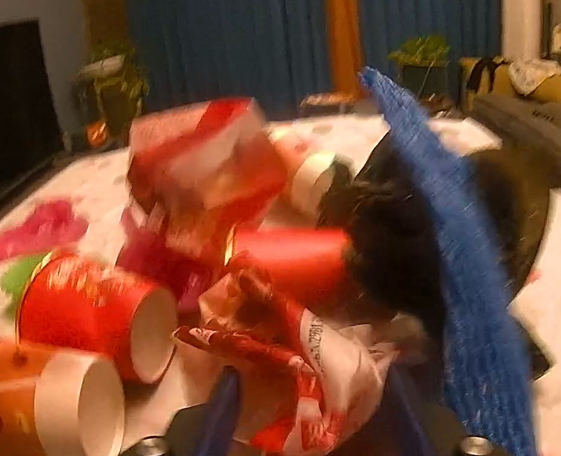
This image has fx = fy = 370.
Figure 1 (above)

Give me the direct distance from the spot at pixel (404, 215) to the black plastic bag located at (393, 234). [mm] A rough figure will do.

9 millimetres

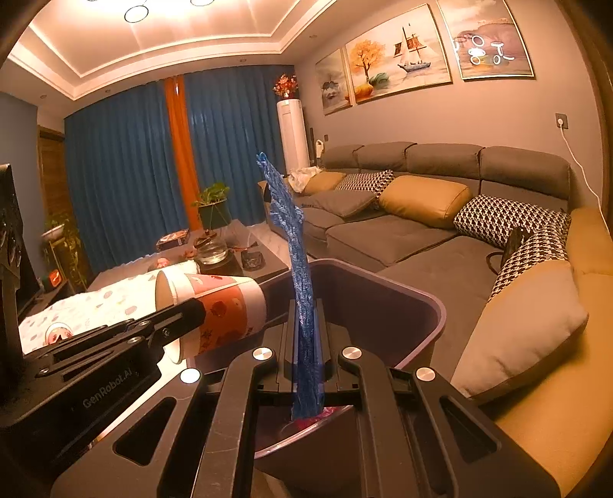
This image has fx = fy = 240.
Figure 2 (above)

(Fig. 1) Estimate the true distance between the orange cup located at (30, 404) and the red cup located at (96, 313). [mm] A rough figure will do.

62 millimetres

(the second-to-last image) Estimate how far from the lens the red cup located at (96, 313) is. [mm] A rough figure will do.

174 millimetres

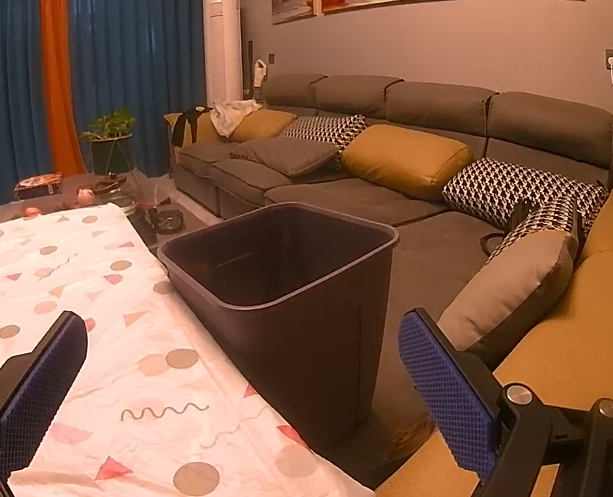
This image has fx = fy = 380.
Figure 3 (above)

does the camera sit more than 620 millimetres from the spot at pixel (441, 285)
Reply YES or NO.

YES

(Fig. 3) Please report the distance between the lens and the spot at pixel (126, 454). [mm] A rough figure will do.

235 millimetres

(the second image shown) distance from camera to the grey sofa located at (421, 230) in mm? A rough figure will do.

1281 millimetres

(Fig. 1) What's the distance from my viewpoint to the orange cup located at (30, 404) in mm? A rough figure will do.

121 millimetres

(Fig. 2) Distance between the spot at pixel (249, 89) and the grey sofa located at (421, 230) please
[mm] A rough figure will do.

3081 millimetres

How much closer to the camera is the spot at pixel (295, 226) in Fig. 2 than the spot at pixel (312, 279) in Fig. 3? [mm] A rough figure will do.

442 millimetres

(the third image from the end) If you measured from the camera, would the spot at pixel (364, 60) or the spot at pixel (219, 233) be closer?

the spot at pixel (219, 233)

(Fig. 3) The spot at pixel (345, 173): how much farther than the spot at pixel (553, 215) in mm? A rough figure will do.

1283 millimetres

